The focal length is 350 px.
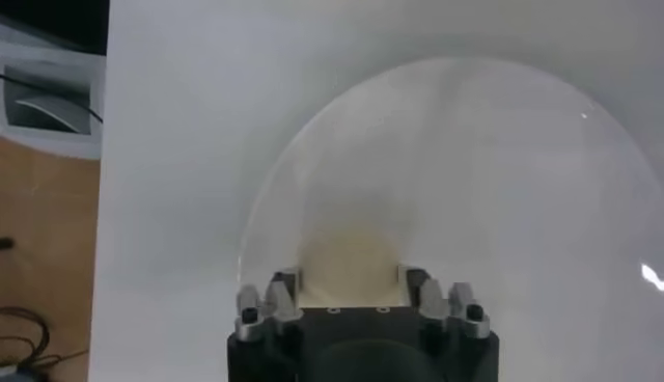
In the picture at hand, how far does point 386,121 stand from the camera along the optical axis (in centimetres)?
23.5

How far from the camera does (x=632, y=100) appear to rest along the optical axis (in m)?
0.26

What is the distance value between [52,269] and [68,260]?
5.2cm

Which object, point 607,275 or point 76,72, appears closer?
point 607,275

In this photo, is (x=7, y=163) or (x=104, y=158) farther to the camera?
(x=7, y=163)

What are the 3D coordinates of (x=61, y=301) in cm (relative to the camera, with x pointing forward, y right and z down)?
(96.8, -77.8, 30.2)

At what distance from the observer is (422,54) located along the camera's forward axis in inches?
9.62

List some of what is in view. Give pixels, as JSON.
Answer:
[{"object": "baozi", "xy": [351, 265]}]

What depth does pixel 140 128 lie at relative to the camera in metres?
0.23

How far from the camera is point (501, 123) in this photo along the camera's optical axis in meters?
0.24

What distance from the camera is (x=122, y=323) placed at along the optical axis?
239mm

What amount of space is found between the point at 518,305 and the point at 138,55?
32.5 cm

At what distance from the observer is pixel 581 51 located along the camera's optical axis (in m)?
0.25

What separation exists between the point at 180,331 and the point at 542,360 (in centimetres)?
27.0

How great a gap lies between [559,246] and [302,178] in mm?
198

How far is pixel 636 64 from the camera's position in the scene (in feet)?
0.84

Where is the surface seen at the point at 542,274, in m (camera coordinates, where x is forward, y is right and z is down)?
(0.256, 0.155, 0.060)

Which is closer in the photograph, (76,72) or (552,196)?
(552,196)
